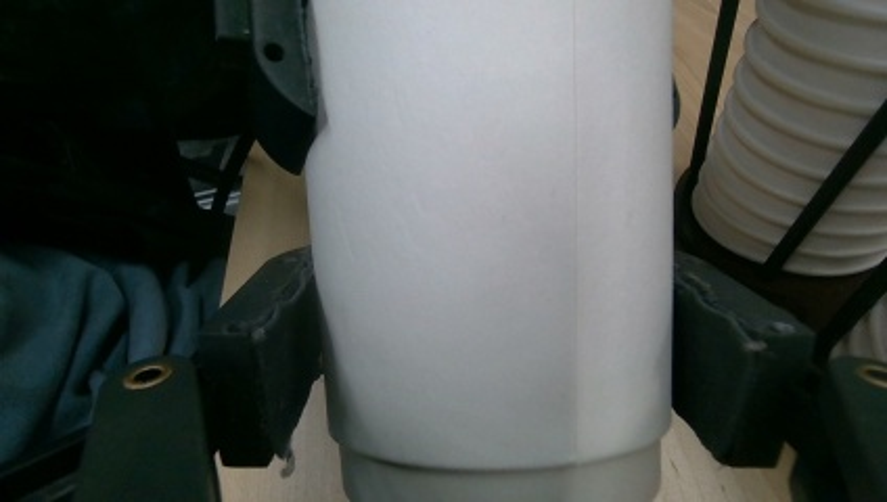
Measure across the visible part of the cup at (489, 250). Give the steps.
Real span: about 6.2 cm
Edges: (312, 250), (672, 250)
Span in the image = 672 - 312 = 360 px
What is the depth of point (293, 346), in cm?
7.5
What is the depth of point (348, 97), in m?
0.070
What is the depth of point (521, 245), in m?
0.066
